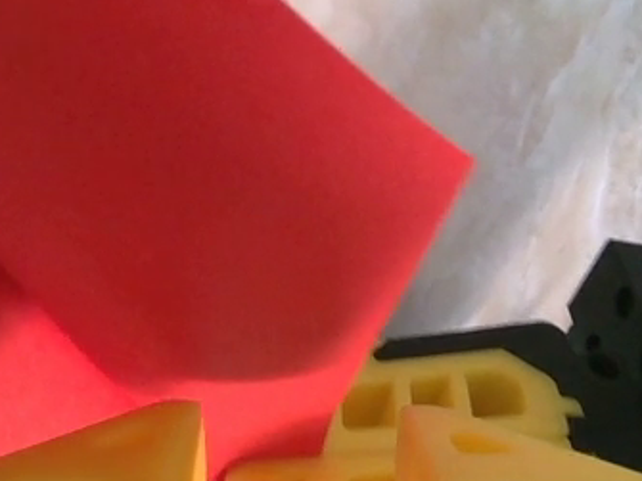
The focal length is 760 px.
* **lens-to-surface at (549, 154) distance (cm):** 24.7
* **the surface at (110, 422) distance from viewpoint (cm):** 8.5
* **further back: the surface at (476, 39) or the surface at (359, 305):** surface at (476, 39)
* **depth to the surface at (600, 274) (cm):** 14.9
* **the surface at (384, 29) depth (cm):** 15.7
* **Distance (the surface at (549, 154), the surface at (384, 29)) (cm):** 11.0
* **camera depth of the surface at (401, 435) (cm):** 9.4
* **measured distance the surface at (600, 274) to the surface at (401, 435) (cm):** 7.3
